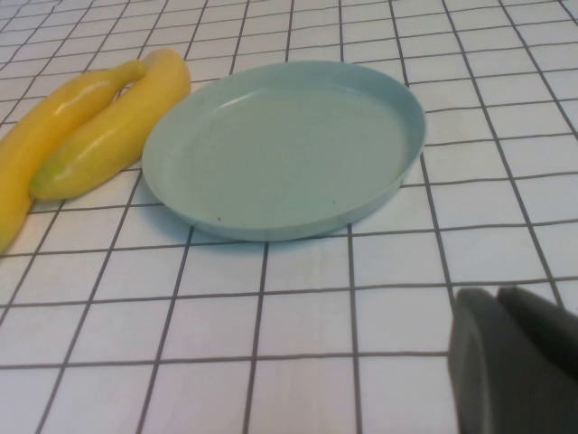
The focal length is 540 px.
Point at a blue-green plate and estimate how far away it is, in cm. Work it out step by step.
Pixel: (289, 146)
Endpoints: (144, 171), (425, 131)
Size in the image = sqrt((425 - 144)**2 + (171 - 131)**2) = 284 px
Physical size ~ 18.3 cm
Depth = focal length * physical size / size in the image = 540 * 18.3 / 284 = 34.8 cm
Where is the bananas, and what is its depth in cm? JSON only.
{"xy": [109, 122], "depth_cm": 37.3}
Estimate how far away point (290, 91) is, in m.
0.426
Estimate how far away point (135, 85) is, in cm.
39.9
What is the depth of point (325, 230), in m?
0.308
